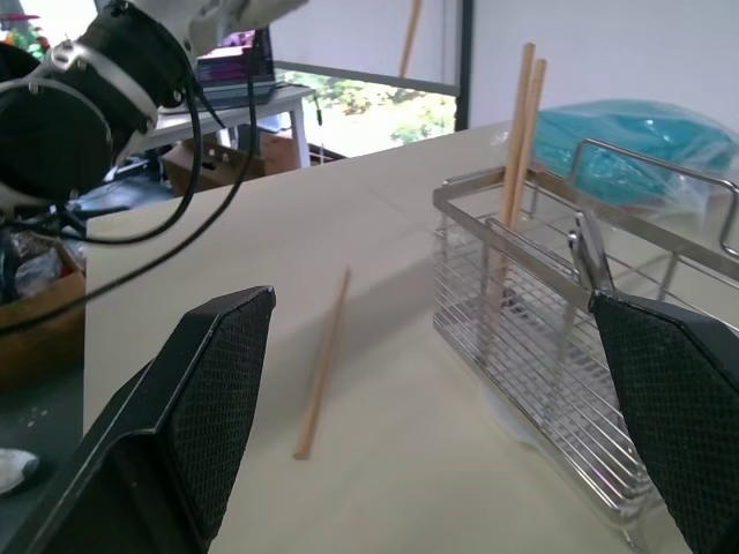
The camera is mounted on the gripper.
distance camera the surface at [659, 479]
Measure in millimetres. 76 millimetres
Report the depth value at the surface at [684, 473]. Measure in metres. 0.070 metres
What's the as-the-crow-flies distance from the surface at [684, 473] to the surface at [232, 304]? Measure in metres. 0.079 metres
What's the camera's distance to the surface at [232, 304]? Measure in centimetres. 8.3 centimetres
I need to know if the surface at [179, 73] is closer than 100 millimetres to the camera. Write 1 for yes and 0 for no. 0
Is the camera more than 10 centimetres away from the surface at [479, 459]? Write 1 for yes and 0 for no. 1
